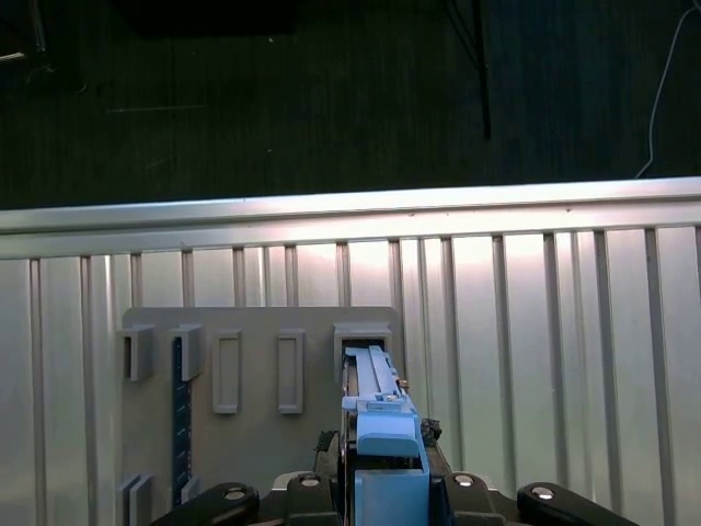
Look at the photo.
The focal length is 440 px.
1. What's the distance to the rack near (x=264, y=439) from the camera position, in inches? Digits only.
12.5
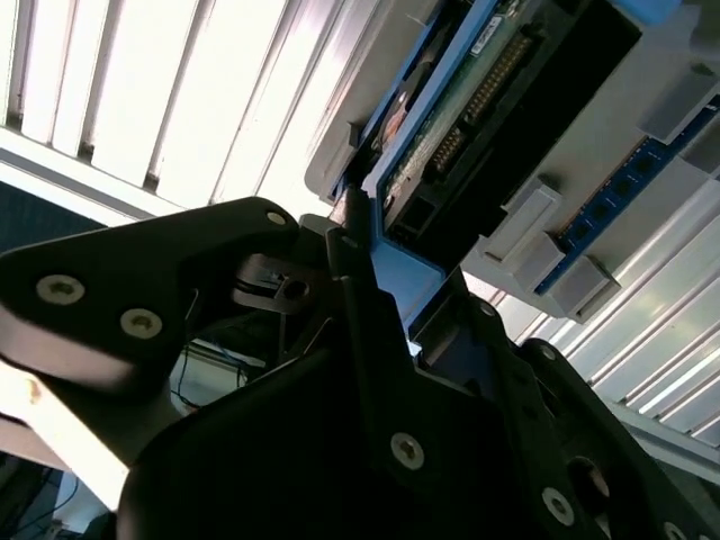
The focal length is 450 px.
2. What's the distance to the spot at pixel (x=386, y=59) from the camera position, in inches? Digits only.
9.0
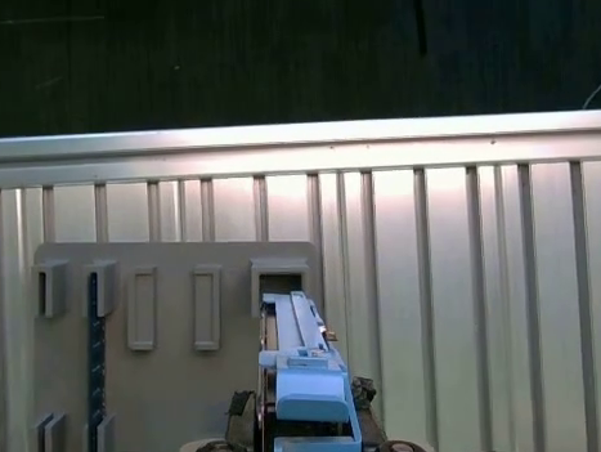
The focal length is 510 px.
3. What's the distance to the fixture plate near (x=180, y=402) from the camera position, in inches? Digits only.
14.5
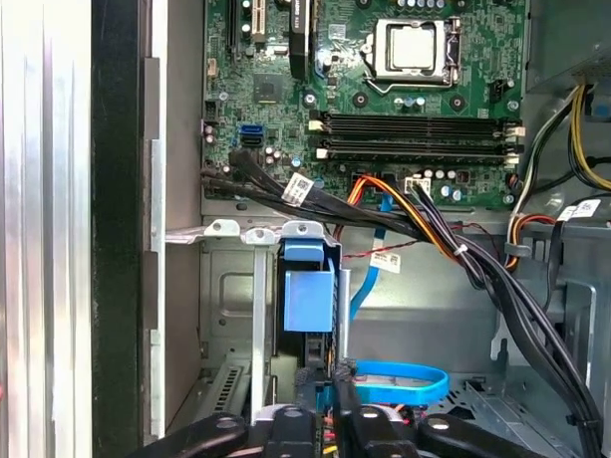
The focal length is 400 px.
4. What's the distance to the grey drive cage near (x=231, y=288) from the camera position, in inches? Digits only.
12.7
